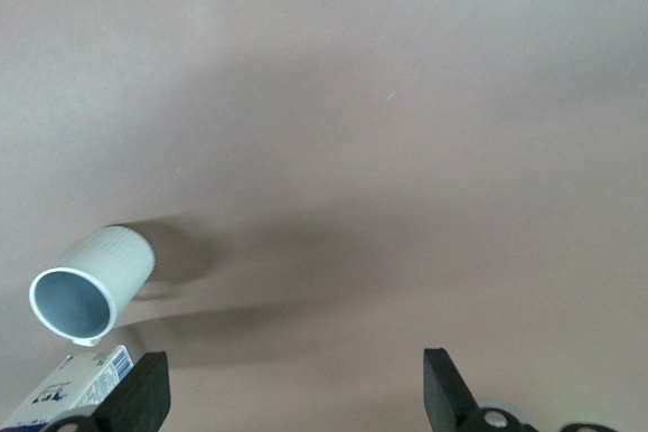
Q: Which side of the fingers is the cup on, and how far over?
A: left 0.241 m
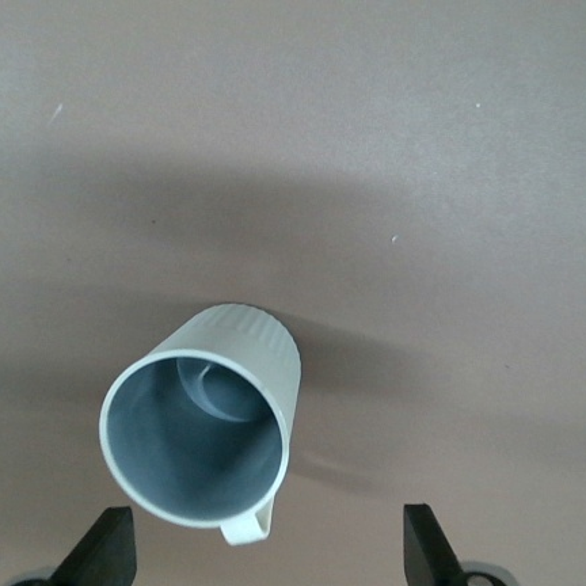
Q: Which side of the fingers is the cup on, and how far over?
A: left 0.050 m
